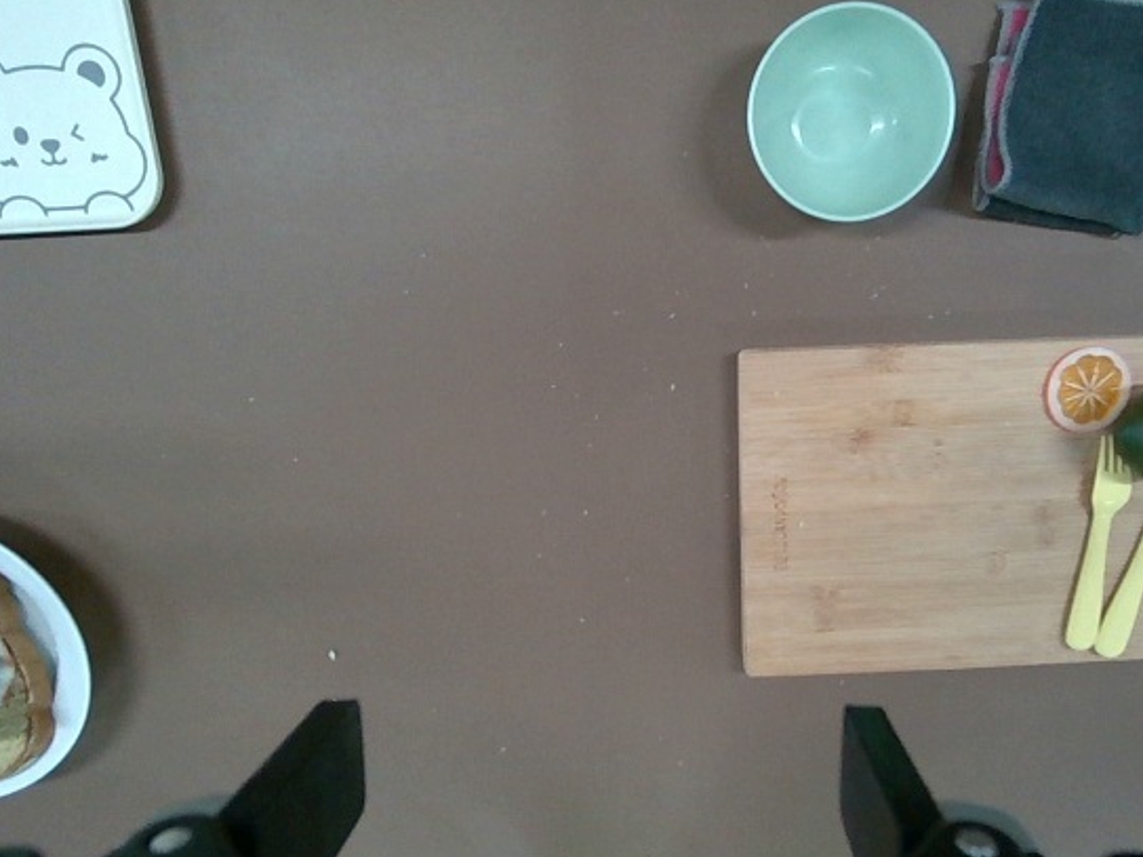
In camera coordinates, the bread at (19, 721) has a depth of 57.5 cm.
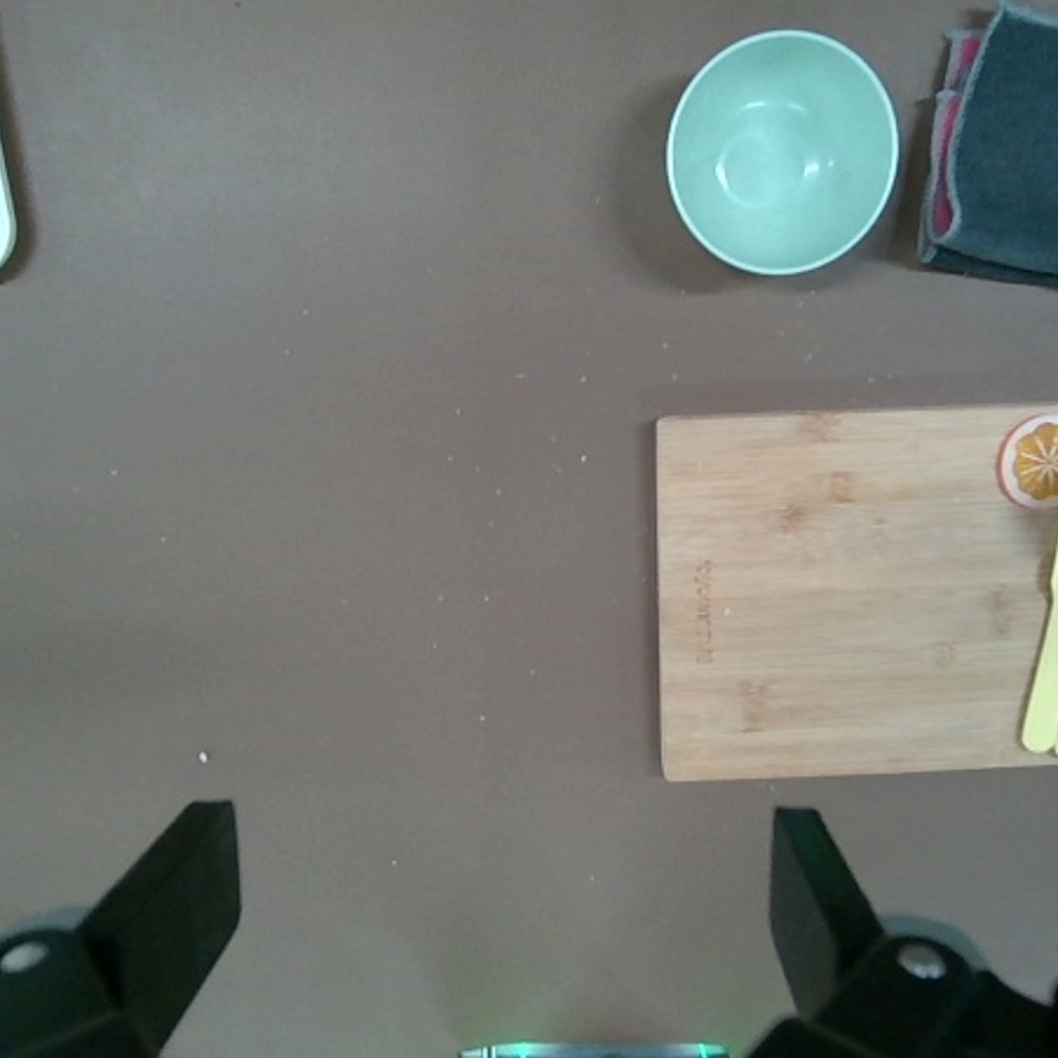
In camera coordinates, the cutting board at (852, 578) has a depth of 56.3 cm.
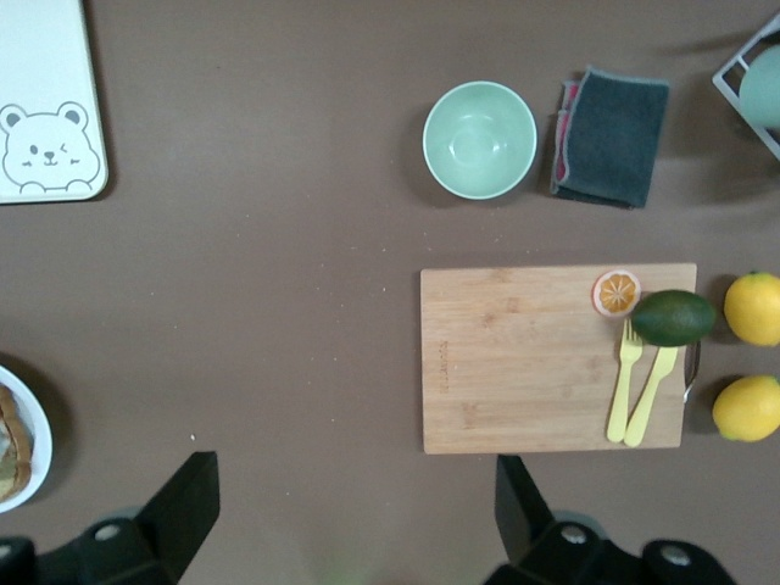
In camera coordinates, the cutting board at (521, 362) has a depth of 58.3 cm.
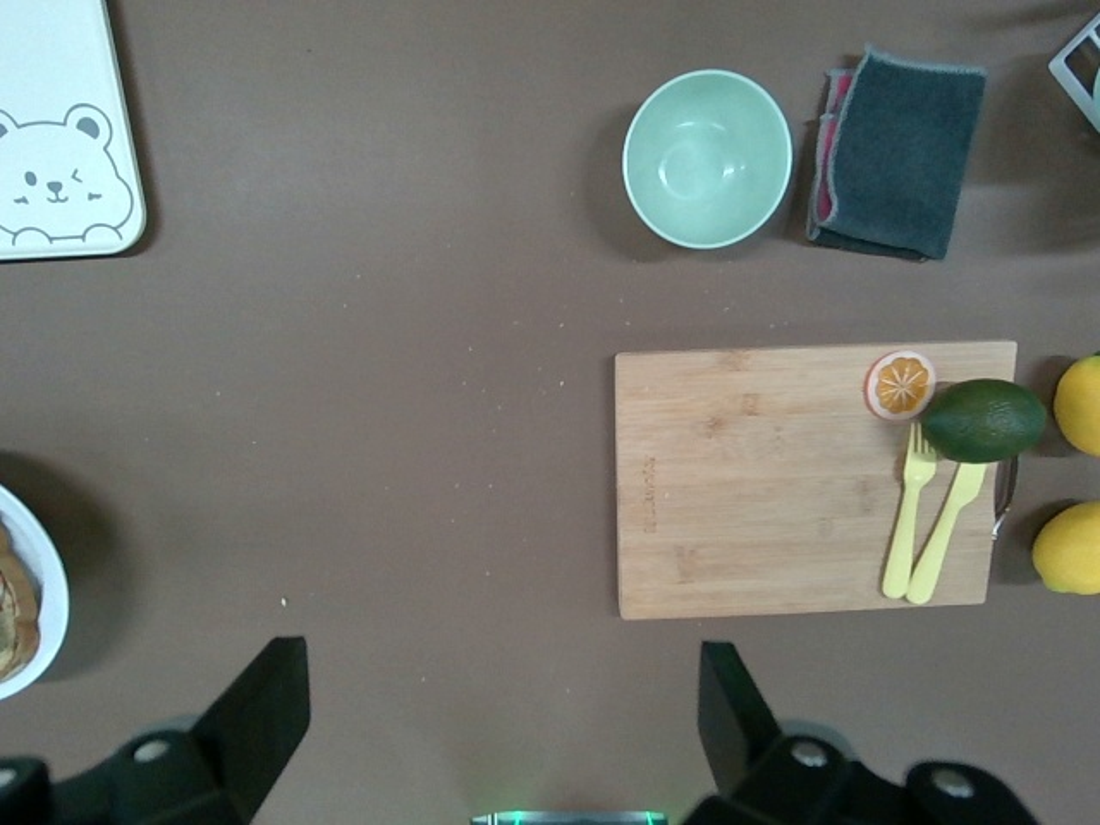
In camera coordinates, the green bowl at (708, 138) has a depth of 49.9 cm.
